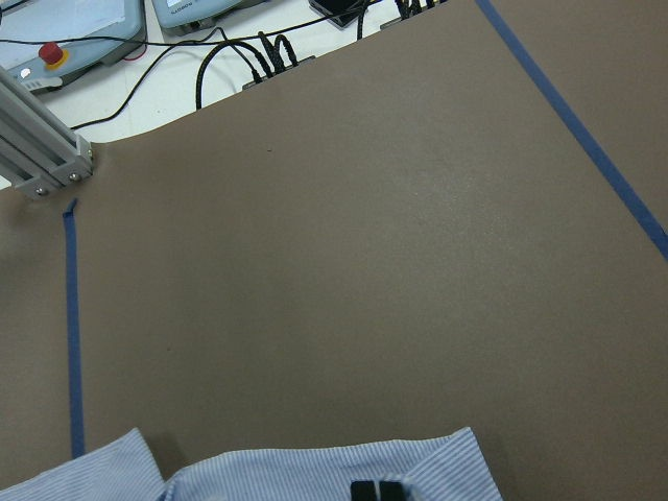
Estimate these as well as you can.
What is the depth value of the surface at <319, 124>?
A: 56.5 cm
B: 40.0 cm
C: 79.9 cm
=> B
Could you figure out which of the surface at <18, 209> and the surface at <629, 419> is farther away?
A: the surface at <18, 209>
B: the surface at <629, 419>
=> A
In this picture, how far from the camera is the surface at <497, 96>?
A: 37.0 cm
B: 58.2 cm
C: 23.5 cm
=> A
